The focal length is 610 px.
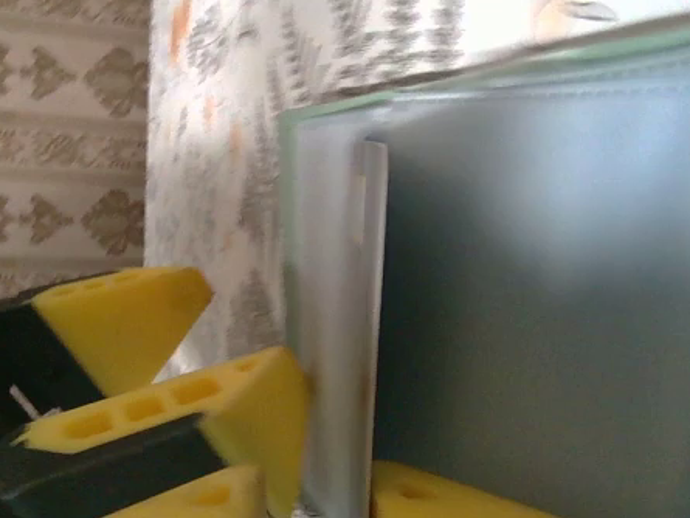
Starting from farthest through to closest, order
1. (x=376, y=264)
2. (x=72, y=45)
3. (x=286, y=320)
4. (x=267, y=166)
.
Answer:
(x=72, y=45)
(x=267, y=166)
(x=286, y=320)
(x=376, y=264)

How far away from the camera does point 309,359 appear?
0.527 feet

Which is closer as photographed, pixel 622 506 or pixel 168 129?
pixel 622 506

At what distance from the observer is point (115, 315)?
0.726 ft

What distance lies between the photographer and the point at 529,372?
90mm

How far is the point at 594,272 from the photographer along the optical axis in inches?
3.16

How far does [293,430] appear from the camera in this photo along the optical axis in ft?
0.459

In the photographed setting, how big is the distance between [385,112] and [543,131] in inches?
1.80

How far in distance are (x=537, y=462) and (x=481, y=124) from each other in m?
0.053

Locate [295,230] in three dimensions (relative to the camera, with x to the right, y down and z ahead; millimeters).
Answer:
(-14, -8, 175)

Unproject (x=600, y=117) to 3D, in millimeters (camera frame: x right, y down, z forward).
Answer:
(33, -18, 80)

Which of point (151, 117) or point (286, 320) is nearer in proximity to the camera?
point (286, 320)

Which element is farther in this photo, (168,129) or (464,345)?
(168,129)

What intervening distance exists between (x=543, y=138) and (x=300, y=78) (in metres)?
0.110

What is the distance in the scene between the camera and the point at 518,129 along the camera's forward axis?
0.093 metres

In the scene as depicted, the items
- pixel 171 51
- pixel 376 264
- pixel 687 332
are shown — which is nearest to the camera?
pixel 687 332

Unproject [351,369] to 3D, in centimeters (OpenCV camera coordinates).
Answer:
(0.1, 2.5, 13.5)

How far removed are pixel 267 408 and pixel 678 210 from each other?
9.2 cm

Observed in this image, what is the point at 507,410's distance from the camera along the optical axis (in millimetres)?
94

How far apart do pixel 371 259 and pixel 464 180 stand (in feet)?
0.101

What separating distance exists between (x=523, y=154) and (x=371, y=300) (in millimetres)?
47

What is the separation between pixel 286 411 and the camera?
0.140 metres

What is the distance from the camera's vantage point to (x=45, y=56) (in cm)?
56.2
